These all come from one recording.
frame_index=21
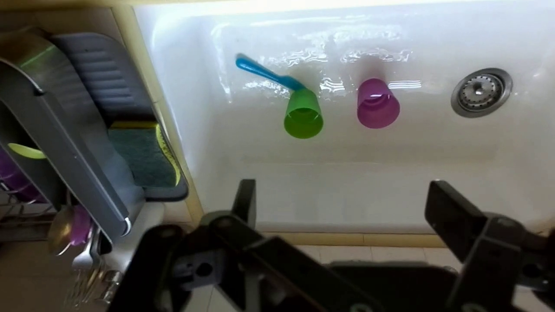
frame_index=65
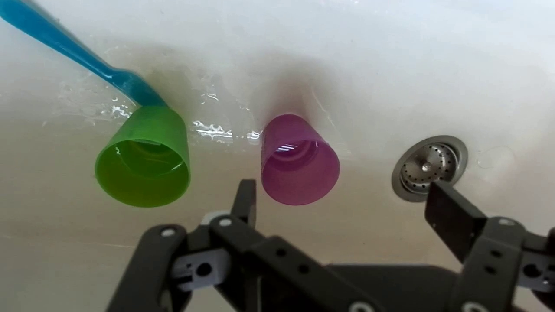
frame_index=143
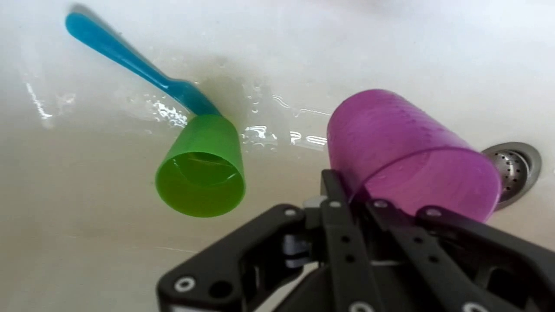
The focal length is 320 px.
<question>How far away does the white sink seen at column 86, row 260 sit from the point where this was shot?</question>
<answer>About 0.419 m</answer>
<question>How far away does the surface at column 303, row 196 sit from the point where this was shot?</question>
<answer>About 0.399 m</answer>
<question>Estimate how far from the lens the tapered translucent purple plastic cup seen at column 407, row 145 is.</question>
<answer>About 0.133 m</answer>
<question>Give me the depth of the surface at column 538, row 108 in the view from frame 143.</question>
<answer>About 0.349 m</answer>
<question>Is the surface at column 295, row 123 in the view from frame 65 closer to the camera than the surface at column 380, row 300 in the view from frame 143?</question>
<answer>No</answer>
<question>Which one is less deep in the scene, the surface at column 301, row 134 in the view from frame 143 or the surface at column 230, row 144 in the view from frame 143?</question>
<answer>The surface at column 230, row 144 in the view from frame 143</answer>
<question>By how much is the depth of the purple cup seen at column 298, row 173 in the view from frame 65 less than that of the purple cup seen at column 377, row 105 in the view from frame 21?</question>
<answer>0.242 m</answer>
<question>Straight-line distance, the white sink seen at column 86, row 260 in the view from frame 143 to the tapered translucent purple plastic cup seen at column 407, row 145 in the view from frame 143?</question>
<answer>About 0.442 m</answer>
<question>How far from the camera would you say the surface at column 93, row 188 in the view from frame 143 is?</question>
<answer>About 0.382 m</answer>
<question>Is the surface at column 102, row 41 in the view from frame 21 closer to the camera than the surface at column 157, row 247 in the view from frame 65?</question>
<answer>No</answer>
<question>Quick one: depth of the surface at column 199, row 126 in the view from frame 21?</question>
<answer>About 0.628 m</answer>
